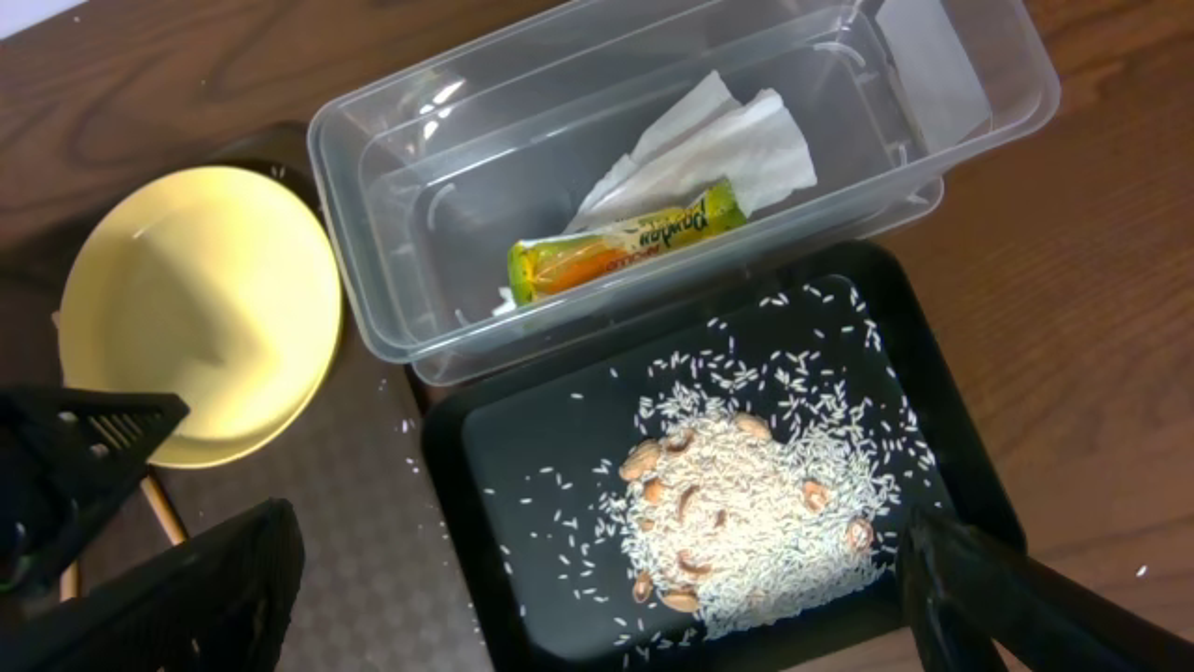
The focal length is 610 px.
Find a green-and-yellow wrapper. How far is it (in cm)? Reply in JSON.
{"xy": [556, 262], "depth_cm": 32.9}
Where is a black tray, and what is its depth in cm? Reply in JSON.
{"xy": [512, 428], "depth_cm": 35.6}
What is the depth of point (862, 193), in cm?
28.4
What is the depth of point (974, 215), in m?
0.347
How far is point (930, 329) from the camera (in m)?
0.331
